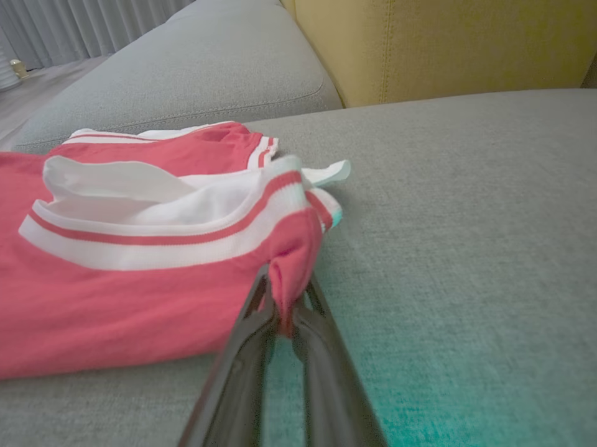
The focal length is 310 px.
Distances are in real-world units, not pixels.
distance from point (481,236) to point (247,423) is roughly 5.1 in
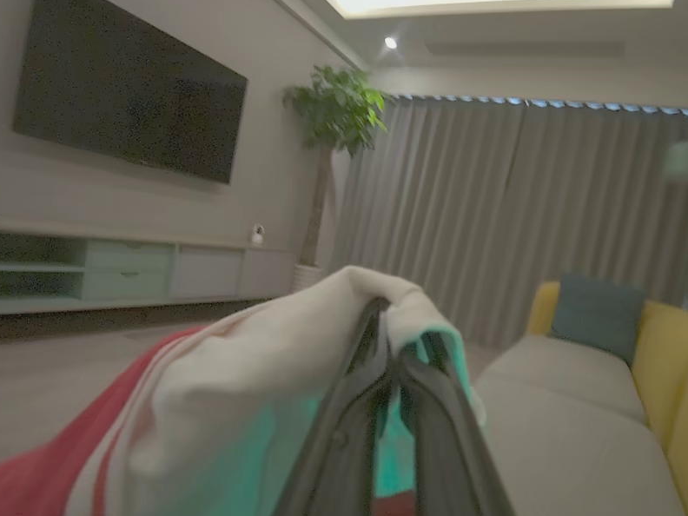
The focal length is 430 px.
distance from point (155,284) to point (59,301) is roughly 17.5 in
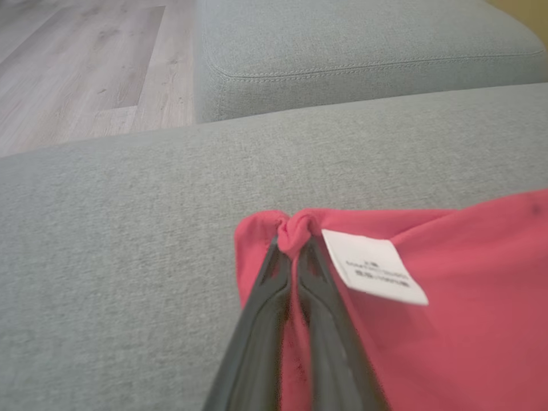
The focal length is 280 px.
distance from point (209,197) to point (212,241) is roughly 1.3 in
